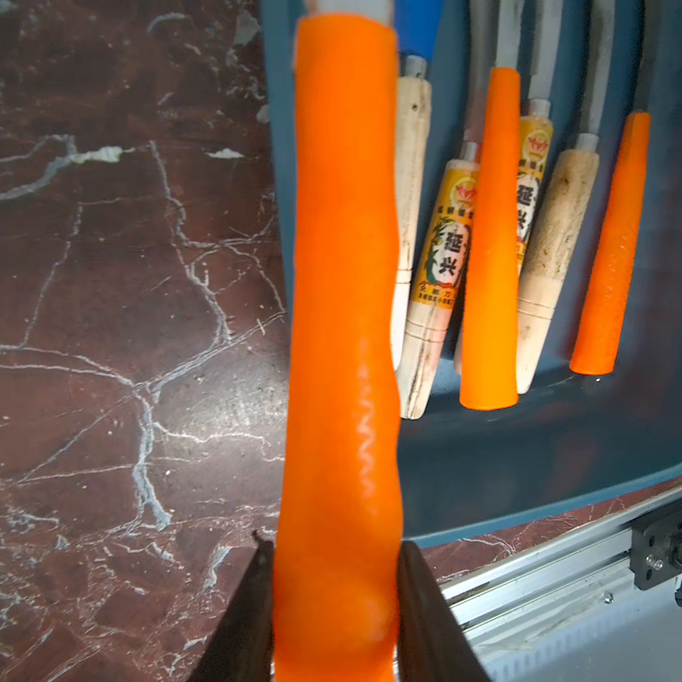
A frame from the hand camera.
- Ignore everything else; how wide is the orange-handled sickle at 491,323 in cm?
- ~2.1 cm
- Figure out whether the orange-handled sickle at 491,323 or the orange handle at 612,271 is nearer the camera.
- the orange-handled sickle
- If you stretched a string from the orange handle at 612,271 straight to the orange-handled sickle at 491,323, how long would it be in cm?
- ~11.4 cm
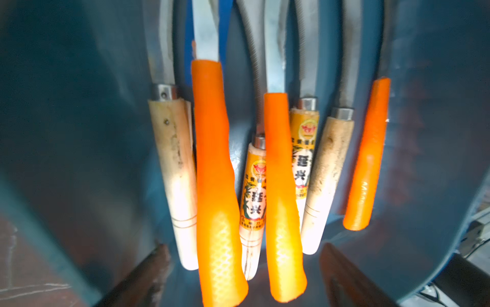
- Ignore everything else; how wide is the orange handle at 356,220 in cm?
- ~2.1 cm
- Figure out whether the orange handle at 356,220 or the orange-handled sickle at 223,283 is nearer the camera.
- the orange-handled sickle
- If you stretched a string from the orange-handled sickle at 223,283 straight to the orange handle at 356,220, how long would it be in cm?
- ~15.5 cm
